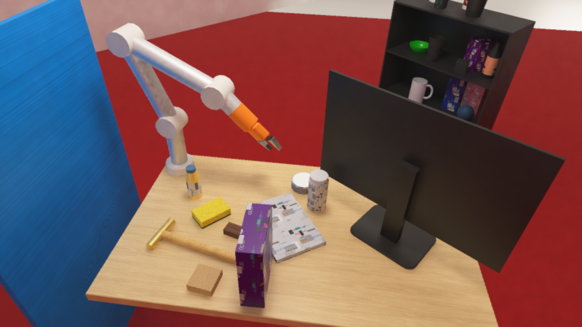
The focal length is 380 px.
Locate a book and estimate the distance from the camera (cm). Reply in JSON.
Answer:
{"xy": [291, 229], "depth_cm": 116.1}

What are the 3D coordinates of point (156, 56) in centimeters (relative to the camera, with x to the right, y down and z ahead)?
(-39.1, -31.2, 112.0)

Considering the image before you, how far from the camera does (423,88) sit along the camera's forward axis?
1833mm

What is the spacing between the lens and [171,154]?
1337 millimetres

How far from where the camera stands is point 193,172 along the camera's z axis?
121.5cm

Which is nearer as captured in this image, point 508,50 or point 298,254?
point 298,254

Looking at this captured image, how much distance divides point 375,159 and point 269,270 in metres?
0.420

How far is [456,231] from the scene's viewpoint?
39.14 inches

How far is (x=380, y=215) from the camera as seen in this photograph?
122.3 centimetres

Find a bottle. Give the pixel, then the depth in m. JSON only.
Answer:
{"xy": [193, 183], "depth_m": 1.229}

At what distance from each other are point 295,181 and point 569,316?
1474 millimetres

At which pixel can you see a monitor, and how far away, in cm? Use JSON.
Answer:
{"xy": [430, 175], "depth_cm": 97.2}

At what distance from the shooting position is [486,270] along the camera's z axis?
6.357ft

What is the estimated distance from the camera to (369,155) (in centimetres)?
108.4

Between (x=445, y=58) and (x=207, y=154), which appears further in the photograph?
(x=207, y=154)

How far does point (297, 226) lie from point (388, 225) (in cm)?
26.9

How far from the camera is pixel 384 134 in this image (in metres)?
1.015

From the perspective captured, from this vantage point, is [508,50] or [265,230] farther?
[508,50]

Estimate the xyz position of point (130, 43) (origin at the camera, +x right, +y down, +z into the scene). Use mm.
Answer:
(-462, -346, 1107)

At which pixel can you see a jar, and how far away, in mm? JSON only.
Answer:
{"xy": [317, 191], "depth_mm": 1177}

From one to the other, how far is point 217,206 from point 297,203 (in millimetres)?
258
